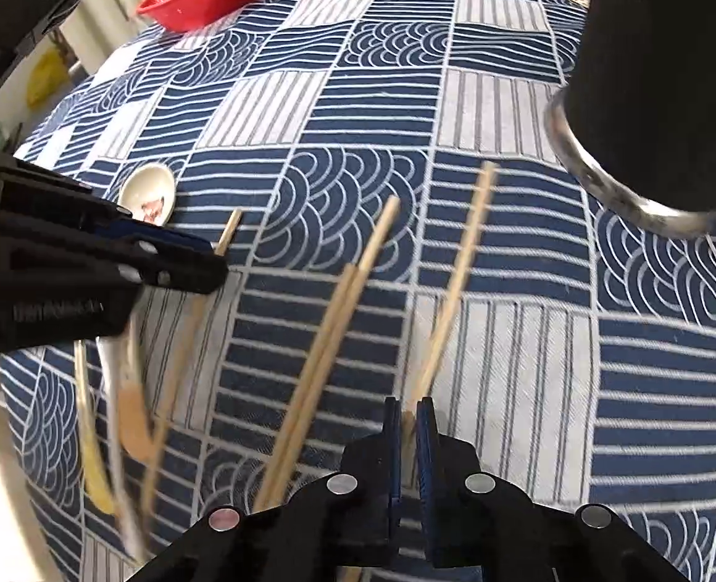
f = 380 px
- Compute the depth of the spot at (492, 267) in camera coordinates. [inches]
- around 5.7 inches
- Report the depth value at the spot at (428, 100). [inches]
- around 7.6 inches
- What is the range offset of the spot at (321, 263) behind the spot at (571, 420)? [inches]
- around 1.8 inches
- At what distance from the camera does the spot at (538, 307) appear? [inches]
- around 5.3 inches
- Which is closer to the camera if you compare the spot at (266, 136) and the spot at (450, 518)?
- the spot at (450, 518)
